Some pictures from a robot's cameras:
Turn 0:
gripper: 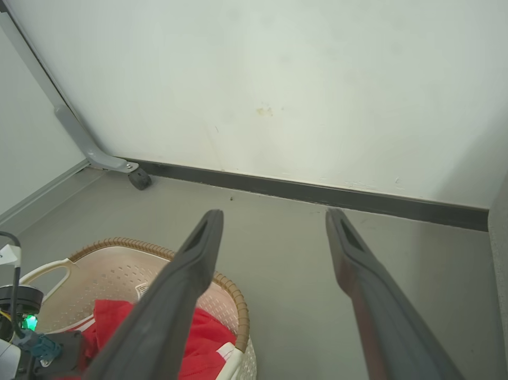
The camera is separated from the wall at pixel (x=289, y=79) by 417 mm.
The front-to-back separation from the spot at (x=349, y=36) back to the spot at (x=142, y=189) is 441 mm.
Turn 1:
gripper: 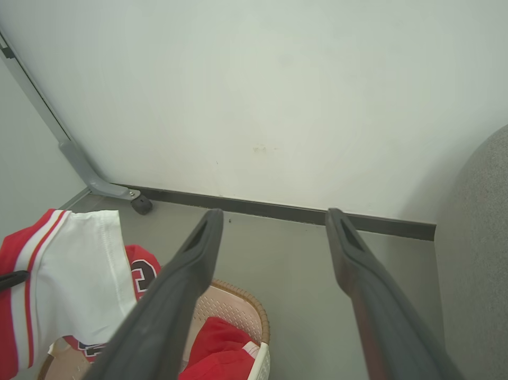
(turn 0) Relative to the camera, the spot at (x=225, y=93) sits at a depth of 501 mm.
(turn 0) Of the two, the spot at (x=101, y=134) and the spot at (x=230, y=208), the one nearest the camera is the spot at (x=230, y=208).
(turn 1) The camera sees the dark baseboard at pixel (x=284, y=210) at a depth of 661 mm.
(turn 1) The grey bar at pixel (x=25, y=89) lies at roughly 748 mm from the camera.
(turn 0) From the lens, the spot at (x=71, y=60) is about 680 mm away.
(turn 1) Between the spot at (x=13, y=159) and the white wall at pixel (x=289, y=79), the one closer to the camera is the white wall at pixel (x=289, y=79).
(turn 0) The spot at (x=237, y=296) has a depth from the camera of 260 mm.
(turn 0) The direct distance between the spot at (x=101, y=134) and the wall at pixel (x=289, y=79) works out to 664 mm.
